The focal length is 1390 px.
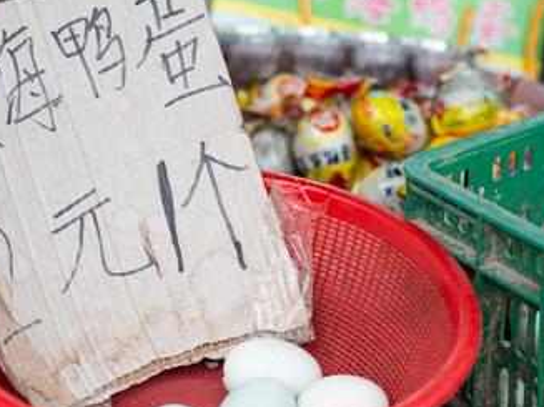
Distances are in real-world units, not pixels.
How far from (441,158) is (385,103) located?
0.56m

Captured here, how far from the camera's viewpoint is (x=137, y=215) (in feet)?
5.38

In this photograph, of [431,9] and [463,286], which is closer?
[463,286]

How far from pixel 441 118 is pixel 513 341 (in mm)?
725

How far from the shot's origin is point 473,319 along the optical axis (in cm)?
145

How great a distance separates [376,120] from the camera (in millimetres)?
2204

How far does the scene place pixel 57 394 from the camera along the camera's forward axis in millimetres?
1575

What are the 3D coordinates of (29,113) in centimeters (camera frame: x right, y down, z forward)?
(-28, -10, 160)

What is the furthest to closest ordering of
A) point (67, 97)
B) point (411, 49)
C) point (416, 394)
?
point (411, 49) → point (67, 97) → point (416, 394)

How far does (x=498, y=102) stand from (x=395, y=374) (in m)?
0.75

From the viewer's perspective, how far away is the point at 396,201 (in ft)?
6.87

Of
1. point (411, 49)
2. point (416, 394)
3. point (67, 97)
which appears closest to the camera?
point (416, 394)

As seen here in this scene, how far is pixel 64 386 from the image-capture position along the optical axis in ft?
5.19

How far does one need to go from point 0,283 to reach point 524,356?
0.59 m

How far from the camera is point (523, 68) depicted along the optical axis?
2590 millimetres

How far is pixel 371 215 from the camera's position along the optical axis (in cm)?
170

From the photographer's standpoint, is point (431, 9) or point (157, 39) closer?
point (157, 39)

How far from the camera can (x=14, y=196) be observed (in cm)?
158

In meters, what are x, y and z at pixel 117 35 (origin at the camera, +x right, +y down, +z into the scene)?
(-0.18, -0.20, 1.64)

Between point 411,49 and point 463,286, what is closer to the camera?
point 463,286

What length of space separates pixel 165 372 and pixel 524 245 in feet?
1.60

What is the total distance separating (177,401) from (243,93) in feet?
2.70

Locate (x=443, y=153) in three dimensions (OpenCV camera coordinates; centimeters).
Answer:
(21, -6, 168)
